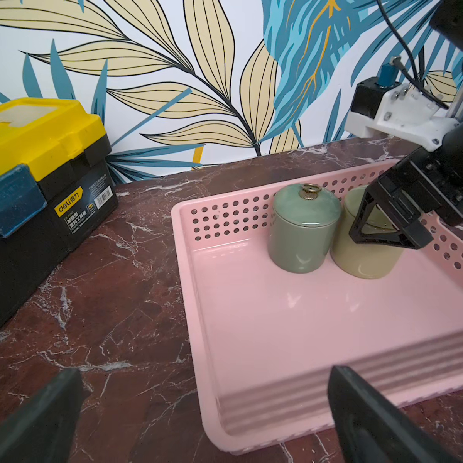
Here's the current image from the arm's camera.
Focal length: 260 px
### Where along the depth axis is the green canister at (x=306, y=209), counting from the camera?
30.3 centimeters

### I'm curious how long the green canister at (x=306, y=209) is.
10.9 centimeters

